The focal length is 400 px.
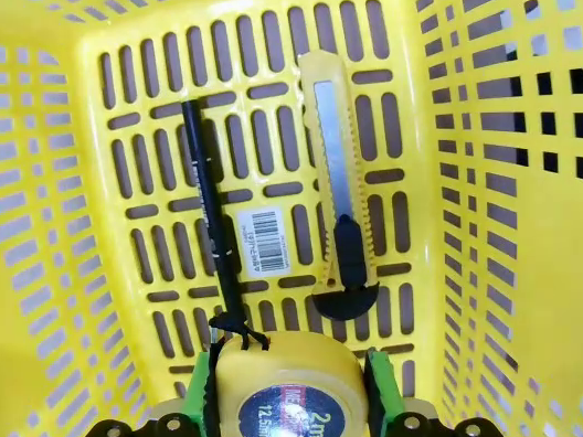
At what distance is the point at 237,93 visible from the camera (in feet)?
0.67

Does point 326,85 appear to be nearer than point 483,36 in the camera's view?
No

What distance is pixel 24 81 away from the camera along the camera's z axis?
6.33 inches

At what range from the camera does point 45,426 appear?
5.71 inches

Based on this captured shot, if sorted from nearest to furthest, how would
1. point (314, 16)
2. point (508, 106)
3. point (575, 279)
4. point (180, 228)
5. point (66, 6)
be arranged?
point (575, 279) < point (508, 106) < point (66, 6) < point (314, 16) < point (180, 228)

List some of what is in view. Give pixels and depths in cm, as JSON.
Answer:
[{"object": "tape measure", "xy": [288, 397], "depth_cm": 11.8}, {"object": "pen", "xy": [210, 232], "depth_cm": 21.0}]

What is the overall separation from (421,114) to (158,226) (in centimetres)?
15.9

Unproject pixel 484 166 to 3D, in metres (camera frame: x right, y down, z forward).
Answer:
(0.078, -0.022, 0.149)

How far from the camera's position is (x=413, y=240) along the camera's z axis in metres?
0.22

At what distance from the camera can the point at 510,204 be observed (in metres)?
0.13

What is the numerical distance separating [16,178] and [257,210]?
0.13 meters

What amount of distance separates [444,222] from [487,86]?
3.27 inches

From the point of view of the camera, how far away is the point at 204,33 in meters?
0.20

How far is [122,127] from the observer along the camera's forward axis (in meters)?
0.21

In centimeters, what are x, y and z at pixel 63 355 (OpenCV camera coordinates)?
(-11.5, 6.7, 17.0)

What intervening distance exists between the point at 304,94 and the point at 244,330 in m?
0.12

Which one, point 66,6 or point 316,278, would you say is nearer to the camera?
point 66,6

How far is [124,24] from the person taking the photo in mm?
194
